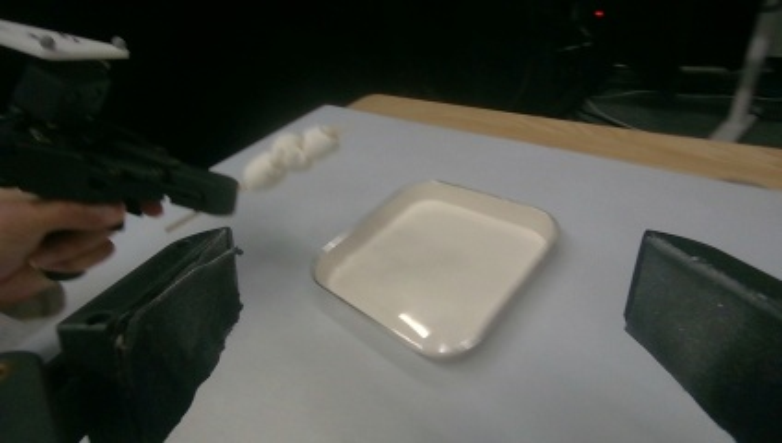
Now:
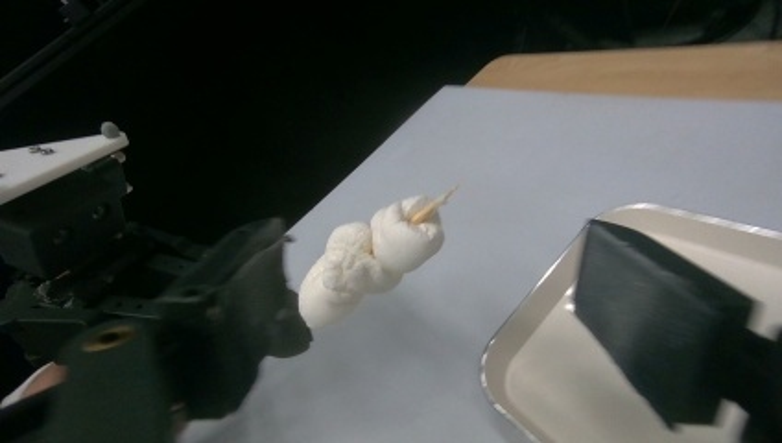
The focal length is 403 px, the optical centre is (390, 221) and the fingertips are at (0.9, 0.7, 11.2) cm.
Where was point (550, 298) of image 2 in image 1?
[372, 225]
